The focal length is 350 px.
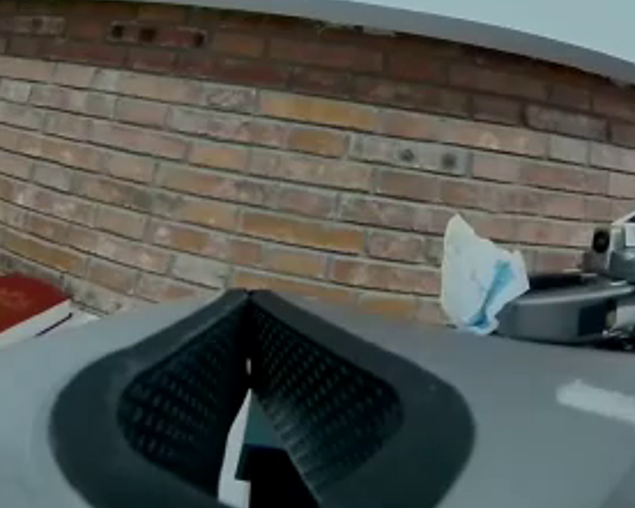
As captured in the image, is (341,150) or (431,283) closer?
(341,150)

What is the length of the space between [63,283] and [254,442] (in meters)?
0.547

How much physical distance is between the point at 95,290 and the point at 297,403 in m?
0.737

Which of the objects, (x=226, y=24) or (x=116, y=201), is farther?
(x=116, y=201)

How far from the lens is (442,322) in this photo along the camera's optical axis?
732 millimetres

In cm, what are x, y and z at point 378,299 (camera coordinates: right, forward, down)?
(11.7, 71.1, 9.0)

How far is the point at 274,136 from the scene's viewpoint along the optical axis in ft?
2.047

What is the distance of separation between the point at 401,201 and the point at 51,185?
0.733 metres

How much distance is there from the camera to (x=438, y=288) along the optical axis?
71.5 centimetres

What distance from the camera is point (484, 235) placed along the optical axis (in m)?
0.699

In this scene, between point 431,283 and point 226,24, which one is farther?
point 431,283

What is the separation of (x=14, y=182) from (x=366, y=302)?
0.809 m

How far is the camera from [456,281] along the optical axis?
25.5 centimetres

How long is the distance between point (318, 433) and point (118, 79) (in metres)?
0.739

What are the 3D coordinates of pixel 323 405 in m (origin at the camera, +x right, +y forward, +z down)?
(0.002, 0.085, 0.036)

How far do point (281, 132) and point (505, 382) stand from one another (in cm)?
61.6

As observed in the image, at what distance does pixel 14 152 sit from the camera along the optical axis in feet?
1.916

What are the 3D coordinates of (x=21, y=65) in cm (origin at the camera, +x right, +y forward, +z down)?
(-68.5, 53.4, -39.2)

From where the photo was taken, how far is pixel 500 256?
22.3 cm

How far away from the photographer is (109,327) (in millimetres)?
79

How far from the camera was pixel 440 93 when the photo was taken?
2.061 ft
